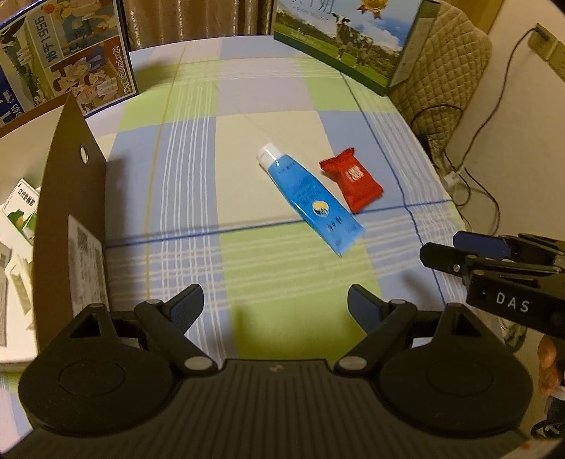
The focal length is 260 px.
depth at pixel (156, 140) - 30.8 centimetres
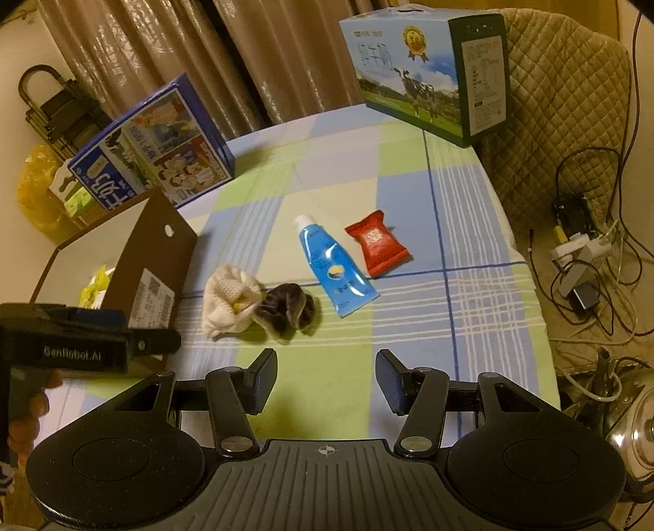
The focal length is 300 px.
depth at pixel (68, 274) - 48.9 centimetres
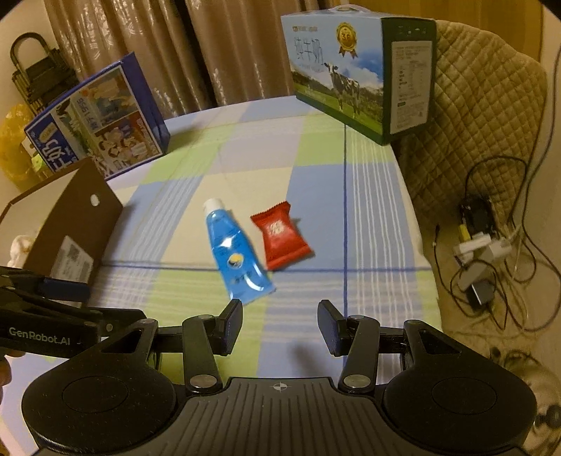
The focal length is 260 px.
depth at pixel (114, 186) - 46.5 centimetres
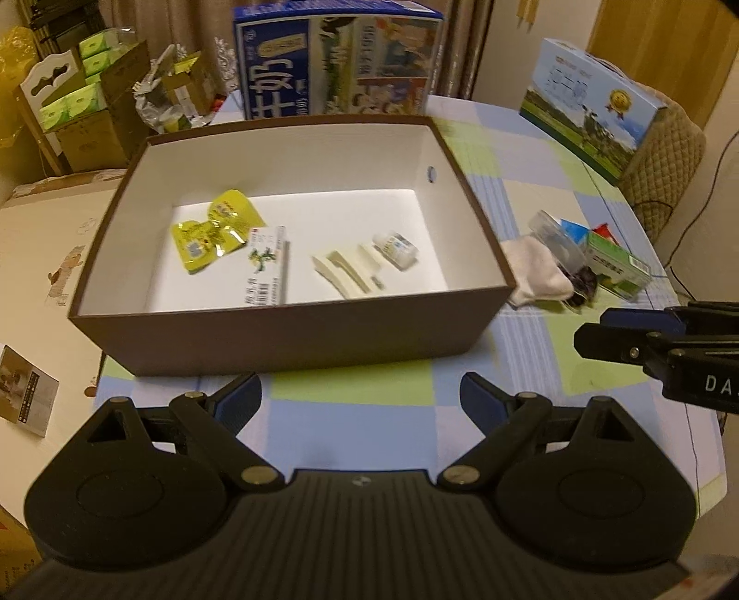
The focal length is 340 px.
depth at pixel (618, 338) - 13.2 centimetres
